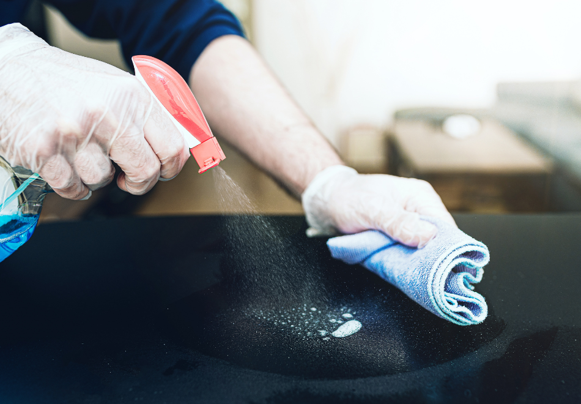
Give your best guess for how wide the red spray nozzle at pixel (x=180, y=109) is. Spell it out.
one inch
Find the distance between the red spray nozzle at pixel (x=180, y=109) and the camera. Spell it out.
fourteen inches
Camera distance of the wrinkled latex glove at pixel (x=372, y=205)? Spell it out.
seventeen inches
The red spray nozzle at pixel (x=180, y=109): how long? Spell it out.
four inches
